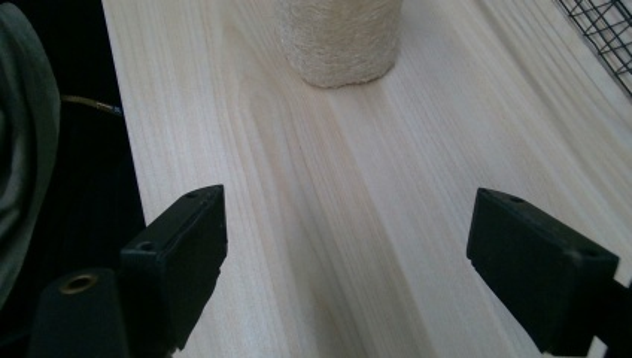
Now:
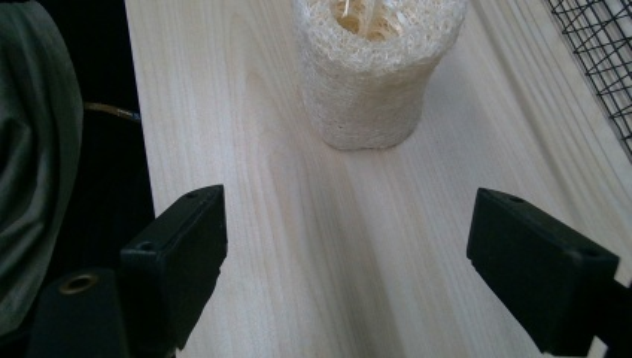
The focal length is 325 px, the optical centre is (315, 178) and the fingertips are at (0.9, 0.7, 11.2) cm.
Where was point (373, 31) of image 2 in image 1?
out of view
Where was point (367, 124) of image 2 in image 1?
[346, 46]
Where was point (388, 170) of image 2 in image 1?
[375, 110]
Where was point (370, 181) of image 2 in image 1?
[358, 123]
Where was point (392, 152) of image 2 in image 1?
[376, 88]
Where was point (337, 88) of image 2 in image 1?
out of view
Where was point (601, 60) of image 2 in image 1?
out of view
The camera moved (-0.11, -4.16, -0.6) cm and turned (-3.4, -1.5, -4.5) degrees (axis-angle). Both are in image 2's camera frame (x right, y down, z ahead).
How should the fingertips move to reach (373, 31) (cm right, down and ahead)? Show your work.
Same point in image 1: out of view, so can't triangulate
Depth ≈ 11.1 cm
Right of the camera = (x − centre x) × depth ÷ focal length = (373 − 315) × 11.1 ÷ 325 = 2.0 cm
Down from the camera = (y − centre y) × depth ÷ focal length = (31 − 178) × 11.1 ÷ 325 = -5.0 cm
Offset = (right, down, depth) − fingertips = (2.0, -5.0, 11.1) − (0.9, 0.7, 11.2) = (1.1, -5.7, -0.1) cm
Between the fingers? no
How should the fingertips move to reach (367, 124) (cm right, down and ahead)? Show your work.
Same point in image 1: (346, 46)
Lens distortion: small
With the camera's turn undone = (346, 46) rotated by (3.4, 1.5, 4.5) degrees = (367, 26)
Parallax in y = 26 − 124 = -98 px
Pixels from centre = 26 − 178 = -152 px
Depth = (focal length × move down − pixels from centre × move ahead) ÷ parallax = (325 × (-4.16) − (-152) × (-0.6)) ÷ (-98) = (-1352 − 91.2) ÷ (-98) = -1443.2 ÷ (-98) = 14.7 cm
Right of the camera = (x − centre x) × depth ÷ focal length = (367 − 315) × 14.7 ÷ 325 = 2.4 cm
Down from the camera = (y − centre y) × depth ÷ focal length = (124 − 178) × 14.7 ÷ 325 = -2.4 cm
Offset = (right, down, depth) − fingertips = (2.4, -2.4, 14.7) − (0.9, 0.7, 11.2) = (1.5, -3.1, 3.5) cm
Between the fingers? no
